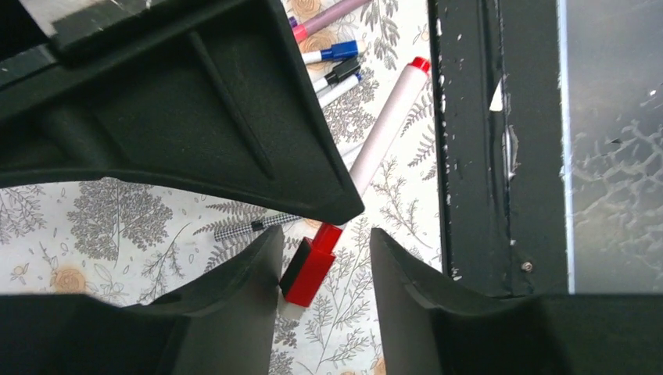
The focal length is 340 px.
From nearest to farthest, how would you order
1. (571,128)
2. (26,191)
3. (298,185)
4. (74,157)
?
(74,157) < (298,185) < (26,191) < (571,128)

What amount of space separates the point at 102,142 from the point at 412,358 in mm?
93

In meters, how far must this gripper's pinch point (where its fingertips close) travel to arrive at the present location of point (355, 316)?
0.206

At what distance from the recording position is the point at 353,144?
315 millimetres

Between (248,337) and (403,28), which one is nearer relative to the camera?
(248,337)

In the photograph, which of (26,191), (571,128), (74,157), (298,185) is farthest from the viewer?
(571,128)

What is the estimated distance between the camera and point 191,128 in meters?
0.096

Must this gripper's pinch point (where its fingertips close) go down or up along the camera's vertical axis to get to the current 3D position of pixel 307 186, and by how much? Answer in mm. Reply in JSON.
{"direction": "up", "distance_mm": 20}

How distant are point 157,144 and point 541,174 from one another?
0.346 meters

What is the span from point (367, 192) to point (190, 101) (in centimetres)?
23.8

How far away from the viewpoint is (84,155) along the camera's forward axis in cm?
8.3

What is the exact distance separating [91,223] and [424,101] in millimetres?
326

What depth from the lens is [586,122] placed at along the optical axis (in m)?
0.330

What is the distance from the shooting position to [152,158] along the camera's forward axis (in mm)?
95

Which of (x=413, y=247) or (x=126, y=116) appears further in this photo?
(x=413, y=247)

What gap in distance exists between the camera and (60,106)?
0.260 ft

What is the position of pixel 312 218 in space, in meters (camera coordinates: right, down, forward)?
(-0.007, 0.010, 0.120)

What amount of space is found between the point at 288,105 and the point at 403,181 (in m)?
0.232

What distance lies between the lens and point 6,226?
294 millimetres

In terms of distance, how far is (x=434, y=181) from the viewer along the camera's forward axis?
1.063ft

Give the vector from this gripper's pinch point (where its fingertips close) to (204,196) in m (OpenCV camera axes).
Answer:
(-0.115, -0.014, 0.157)

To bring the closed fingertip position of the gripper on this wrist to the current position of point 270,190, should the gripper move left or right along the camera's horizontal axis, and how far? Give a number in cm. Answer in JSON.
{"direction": "left", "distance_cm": 1.8}

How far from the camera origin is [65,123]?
80 millimetres

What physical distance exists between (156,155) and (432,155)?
0.271m

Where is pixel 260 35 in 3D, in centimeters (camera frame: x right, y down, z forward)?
(-2.1, -4.4, 9.5)

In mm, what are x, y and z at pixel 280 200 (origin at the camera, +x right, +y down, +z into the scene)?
(-18, 3, 113)

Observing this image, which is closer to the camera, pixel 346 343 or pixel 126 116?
pixel 126 116
